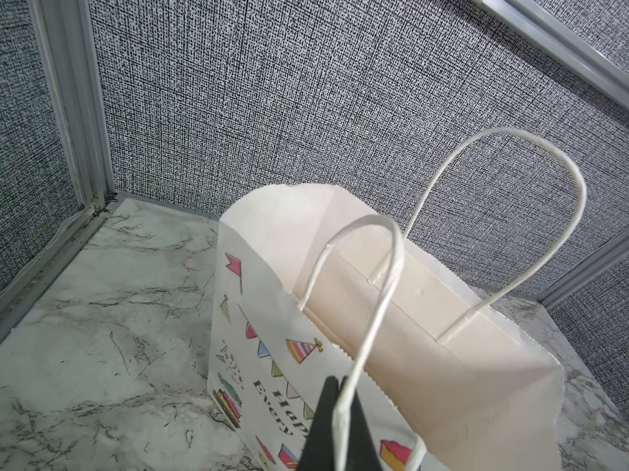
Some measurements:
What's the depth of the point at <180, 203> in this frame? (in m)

Approximately 0.524 meters.

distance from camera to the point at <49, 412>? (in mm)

I'd estimate 266 millimeters.

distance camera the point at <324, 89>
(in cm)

Its depth is about 40.7 centimeters.

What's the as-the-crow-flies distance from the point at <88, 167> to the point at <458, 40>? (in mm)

Roughly 584 millimeters.

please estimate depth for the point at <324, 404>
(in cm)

I'd say 7.8 centimeters.

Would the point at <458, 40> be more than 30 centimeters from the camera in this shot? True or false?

true

